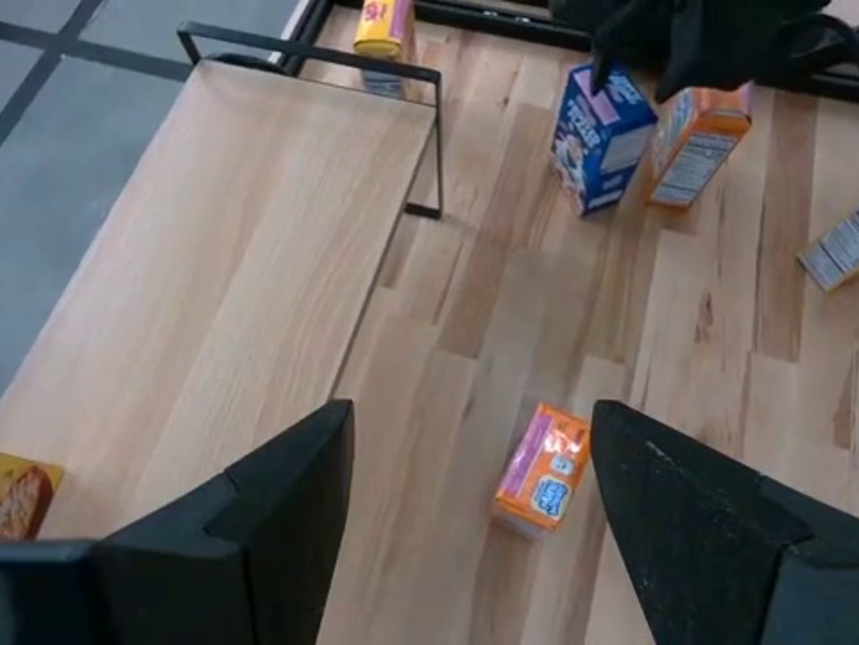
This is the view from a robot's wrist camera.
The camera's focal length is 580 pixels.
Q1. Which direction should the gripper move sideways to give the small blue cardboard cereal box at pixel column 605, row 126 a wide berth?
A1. left

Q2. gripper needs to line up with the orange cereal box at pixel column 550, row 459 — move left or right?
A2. right

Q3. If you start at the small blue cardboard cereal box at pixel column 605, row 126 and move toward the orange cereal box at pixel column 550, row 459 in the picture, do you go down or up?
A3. down

